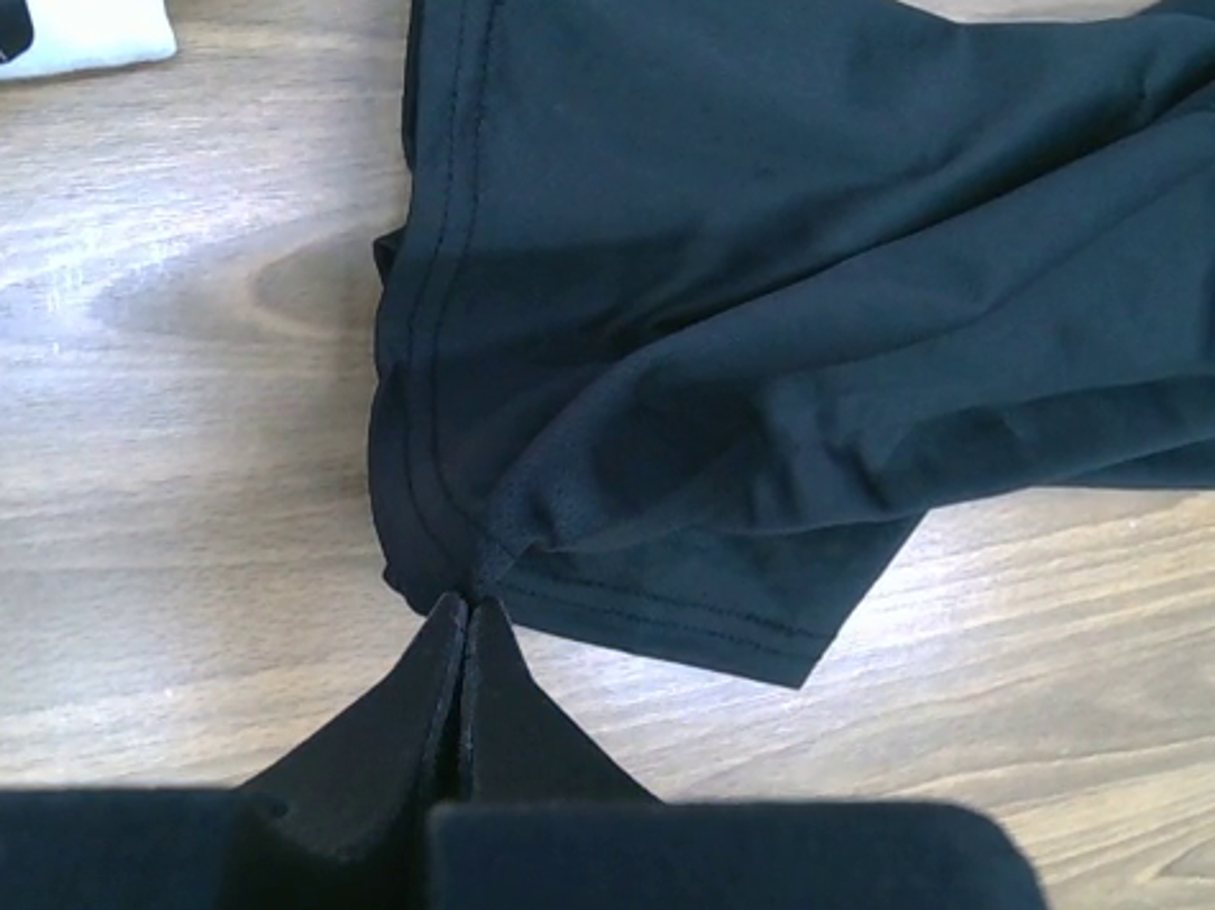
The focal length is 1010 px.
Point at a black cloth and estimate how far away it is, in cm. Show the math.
Pixel: (778, 262)
Edge pixels: (811, 666), (893, 4)
Apparent size = sqrt((893 - 811)^2 + (666 - 4)^2) = 667 px
Physical size: about 17.1 cm
Depth = focal length * physical size / apparent size = 1010 * 17.1 / 667 = 25.9 cm
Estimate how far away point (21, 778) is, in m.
0.23
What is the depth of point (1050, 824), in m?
0.31
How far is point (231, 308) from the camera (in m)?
0.23
